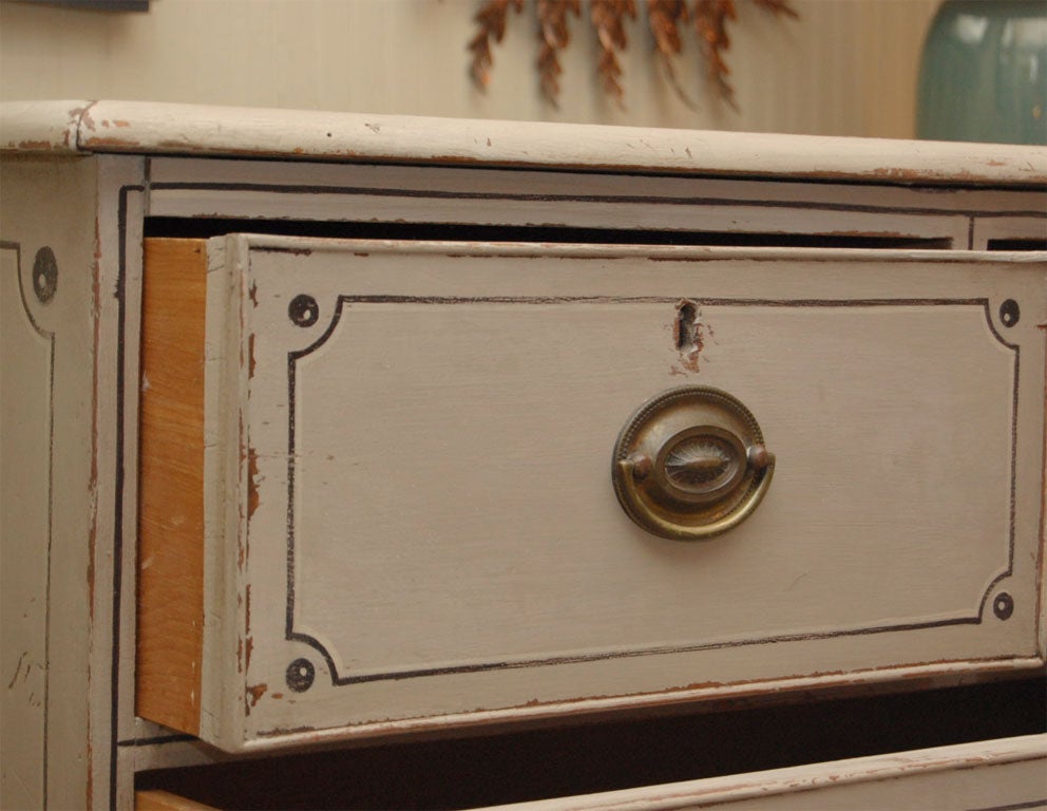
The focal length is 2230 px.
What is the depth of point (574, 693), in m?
0.816
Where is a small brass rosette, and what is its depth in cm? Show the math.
Location: (691, 464)
Endpoints: (617, 495), (761, 434)
Size in the image = √((761 − 617)² + (495 − 434)²) = 156 px
Real size ≈ 5.8 cm
Distance = focal length × real size ÷ size in the image = 2230 × 5.8 ÷ 156 = 82.9 cm
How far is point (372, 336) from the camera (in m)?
0.770
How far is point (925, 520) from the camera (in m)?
0.873
